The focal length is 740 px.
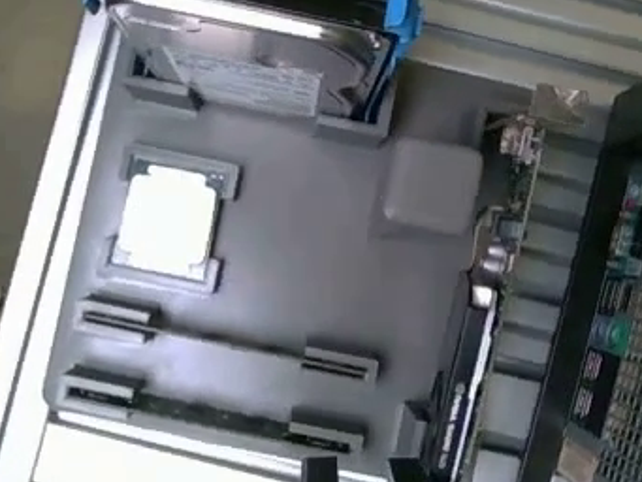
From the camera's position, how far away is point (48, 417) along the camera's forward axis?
37.8cm

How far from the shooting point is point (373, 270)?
0.376m

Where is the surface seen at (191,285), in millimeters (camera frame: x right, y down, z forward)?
(-64, 21, 364)

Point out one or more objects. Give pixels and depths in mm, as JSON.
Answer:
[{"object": "gray tray", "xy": [272, 213], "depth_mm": 375}, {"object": "ram", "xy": [477, 311], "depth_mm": 301}]

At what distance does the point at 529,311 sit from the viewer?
1.250 feet

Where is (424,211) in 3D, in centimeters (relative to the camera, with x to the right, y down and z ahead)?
(3.3, -1.0, 24.0)

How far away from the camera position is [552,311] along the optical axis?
380mm

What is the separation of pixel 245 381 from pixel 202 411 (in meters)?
0.026

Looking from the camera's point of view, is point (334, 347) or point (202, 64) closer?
point (202, 64)

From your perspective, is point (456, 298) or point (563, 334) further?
point (563, 334)

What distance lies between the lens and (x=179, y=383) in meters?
0.372

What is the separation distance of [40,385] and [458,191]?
25.0 cm

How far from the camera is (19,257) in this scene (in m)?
0.378

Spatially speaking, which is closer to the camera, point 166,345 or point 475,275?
point 475,275

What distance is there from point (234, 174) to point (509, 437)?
0.191 metres

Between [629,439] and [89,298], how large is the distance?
252 millimetres

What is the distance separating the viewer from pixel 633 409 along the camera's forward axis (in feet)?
1.017

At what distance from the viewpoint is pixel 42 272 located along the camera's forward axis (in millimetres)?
381
